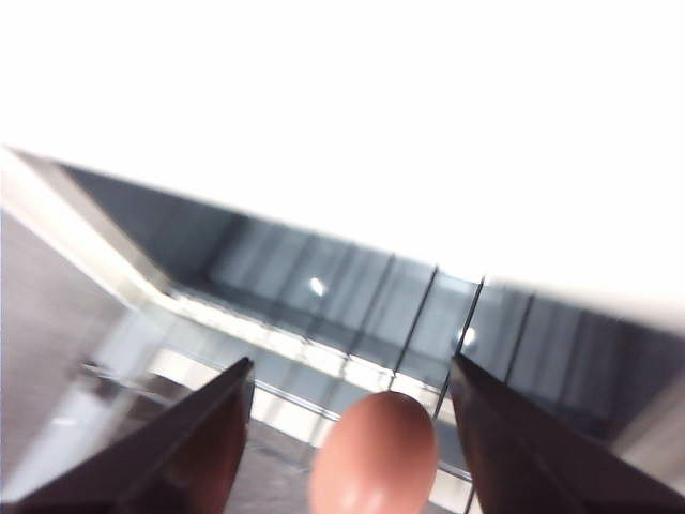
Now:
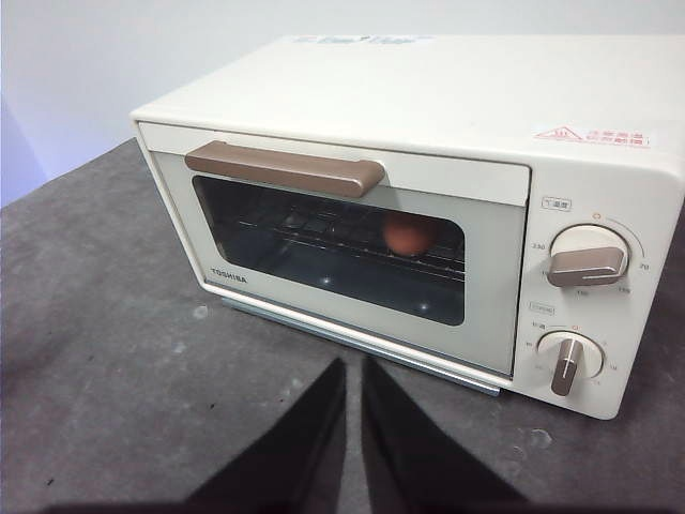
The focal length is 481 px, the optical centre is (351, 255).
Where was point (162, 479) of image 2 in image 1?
out of view
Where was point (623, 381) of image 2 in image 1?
out of view
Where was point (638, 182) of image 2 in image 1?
out of view
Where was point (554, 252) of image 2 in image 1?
out of view
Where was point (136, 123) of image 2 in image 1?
out of view
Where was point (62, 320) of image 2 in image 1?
out of view
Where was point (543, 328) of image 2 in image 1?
out of view
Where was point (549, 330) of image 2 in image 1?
out of view
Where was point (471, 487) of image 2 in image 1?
on the gripper
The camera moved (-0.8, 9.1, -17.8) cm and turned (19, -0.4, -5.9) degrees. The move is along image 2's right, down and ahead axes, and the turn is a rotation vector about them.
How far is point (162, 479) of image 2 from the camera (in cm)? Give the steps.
In image 1: out of view, so can't triangulate
Estimated depth ≈ 34.3 cm
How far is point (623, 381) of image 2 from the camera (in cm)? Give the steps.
In image 1: out of view, so can't triangulate
Estimated depth ≈ 28.3 cm
